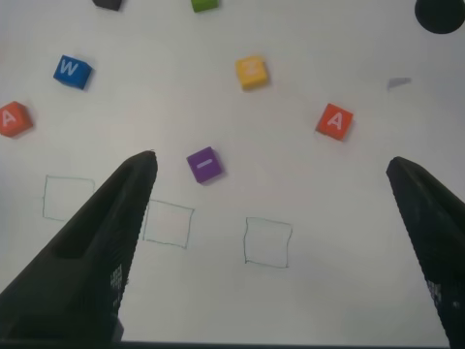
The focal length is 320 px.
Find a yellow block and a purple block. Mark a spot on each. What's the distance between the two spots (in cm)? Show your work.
Yellow block: pixel (253, 77), depth ≈ 34.8 cm
Purple block: pixel (203, 163), depth ≈ 33.8 cm
Difference across the image ≈ 11.0 cm
Depth difference = 34.8 − 33.8 = 1.0 cm
Distance = √(difference across the image² + depth difference²) = √(11.0² + 1.0²) = 11.0 cm
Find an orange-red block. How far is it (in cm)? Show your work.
Position in the image: (12, 117)
Edges: (5, 105), (19, 133)
Span in the image = √((19 − 5)² + (133 − 105)²) = 31 px
Real span ≈ 3.4 cm
Distance = focal length × real span ÷ span in the image = 320 × 3.4 ÷ 31 = 35.1 cm
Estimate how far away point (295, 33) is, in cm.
37.0
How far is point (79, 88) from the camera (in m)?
0.367
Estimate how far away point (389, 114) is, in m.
0.355
